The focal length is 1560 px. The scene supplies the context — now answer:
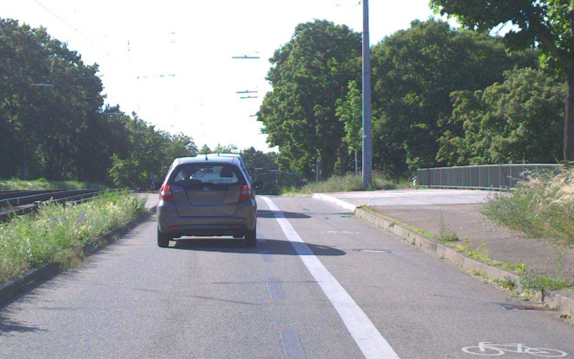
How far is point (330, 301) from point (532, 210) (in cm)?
1210

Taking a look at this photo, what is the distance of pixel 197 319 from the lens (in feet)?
47.0

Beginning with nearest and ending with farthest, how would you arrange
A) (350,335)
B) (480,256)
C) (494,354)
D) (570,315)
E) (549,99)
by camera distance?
(494,354)
(350,335)
(570,315)
(480,256)
(549,99)

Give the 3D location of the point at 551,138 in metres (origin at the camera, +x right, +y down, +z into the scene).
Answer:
(11.67, -1.76, 68.95)

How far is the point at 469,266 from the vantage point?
22677 millimetres

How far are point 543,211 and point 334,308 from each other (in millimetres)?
13991

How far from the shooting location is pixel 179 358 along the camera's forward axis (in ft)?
38.1

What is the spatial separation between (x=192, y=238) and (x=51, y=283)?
7.55 metres

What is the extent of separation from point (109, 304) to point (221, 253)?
9063mm

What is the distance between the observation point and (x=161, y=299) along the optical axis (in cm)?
1633

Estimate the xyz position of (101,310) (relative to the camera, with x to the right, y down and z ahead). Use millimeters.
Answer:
(-1808, 1267, 15230)

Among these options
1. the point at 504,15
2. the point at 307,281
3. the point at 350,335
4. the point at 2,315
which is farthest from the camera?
the point at 504,15

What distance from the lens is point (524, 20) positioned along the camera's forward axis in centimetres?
2887

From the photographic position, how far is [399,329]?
1379cm

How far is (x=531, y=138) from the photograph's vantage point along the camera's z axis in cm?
6873

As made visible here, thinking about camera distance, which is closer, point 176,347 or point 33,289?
point 176,347

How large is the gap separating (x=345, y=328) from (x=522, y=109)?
5574cm

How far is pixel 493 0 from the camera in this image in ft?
95.4

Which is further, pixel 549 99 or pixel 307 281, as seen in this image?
pixel 549 99

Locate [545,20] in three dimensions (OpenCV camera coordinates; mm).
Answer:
(4826, -2946, 29253)

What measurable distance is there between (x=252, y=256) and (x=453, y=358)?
479 inches

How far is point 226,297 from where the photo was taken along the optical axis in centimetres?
1662

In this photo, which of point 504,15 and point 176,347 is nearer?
point 176,347
